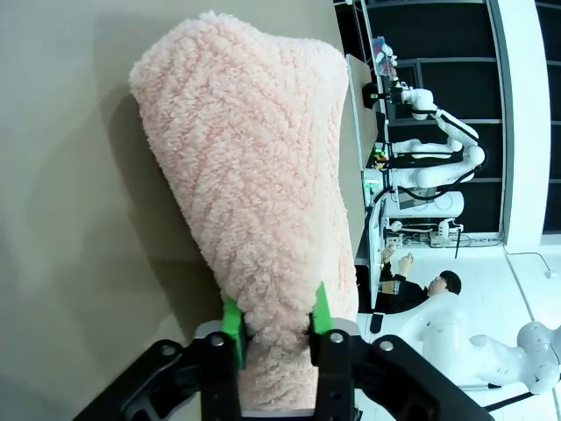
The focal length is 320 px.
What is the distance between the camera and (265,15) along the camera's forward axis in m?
0.255

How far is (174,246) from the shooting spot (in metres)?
0.147

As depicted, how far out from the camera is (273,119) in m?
0.111

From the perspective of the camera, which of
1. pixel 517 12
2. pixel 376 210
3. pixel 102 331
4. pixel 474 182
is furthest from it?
pixel 474 182

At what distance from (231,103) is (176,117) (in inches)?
0.80

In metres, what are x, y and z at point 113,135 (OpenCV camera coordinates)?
(-0.067, -0.032, 0.113)

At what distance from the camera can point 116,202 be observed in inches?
4.51

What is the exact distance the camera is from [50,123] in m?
0.085

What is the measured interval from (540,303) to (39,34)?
433.2 cm

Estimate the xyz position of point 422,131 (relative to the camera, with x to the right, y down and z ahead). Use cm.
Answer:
(200.6, -118.4, 405.0)

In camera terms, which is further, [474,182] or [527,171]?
[474,182]

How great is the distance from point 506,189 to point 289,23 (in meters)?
4.771

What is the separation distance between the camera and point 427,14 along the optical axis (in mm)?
3305

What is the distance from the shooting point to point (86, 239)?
0.100 metres

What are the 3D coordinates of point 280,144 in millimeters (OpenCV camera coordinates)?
(0, -26, 113)

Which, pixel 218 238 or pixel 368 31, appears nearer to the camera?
pixel 218 238

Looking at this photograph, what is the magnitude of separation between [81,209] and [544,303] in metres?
4.311

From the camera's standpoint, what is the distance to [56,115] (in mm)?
87

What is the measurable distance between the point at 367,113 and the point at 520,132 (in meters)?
2.951

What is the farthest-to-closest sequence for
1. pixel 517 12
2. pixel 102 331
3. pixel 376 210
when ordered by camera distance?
1. pixel 517 12
2. pixel 376 210
3. pixel 102 331

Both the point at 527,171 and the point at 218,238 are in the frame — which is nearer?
the point at 218,238

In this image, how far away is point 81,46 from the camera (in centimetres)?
9.3

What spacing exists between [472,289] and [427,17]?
361.2cm
